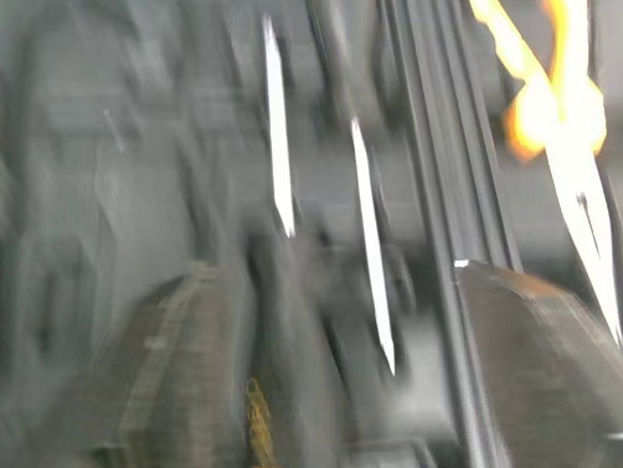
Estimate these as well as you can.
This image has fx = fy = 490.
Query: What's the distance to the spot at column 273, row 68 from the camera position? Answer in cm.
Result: 18 centimeters
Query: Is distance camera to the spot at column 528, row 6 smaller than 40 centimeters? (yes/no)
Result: yes
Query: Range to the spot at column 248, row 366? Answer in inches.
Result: 5 inches
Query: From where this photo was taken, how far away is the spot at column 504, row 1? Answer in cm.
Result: 20 centimeters
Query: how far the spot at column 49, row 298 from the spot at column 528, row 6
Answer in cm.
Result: 21 centimeters
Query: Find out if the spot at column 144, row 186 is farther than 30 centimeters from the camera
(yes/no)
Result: no
